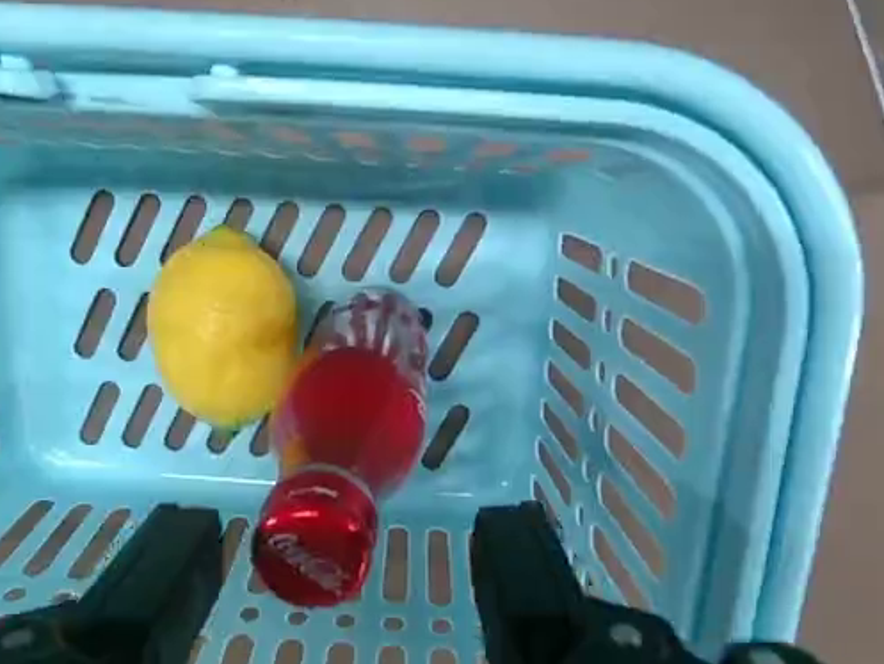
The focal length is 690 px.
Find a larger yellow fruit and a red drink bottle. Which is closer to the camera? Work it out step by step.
Larger yellow fruit: at (221, 301), depth: about 27.7 cm
Red drink bottle: at (347, 421), depth: about 20.1 cm
Compare the depths: 20.1 < 27.7
Closer: red drink bottle
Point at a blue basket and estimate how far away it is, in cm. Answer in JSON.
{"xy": [621, 234], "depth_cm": 22.9}
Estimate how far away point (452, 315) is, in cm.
32.9
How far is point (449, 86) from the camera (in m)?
0.140
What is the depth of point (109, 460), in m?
0.352
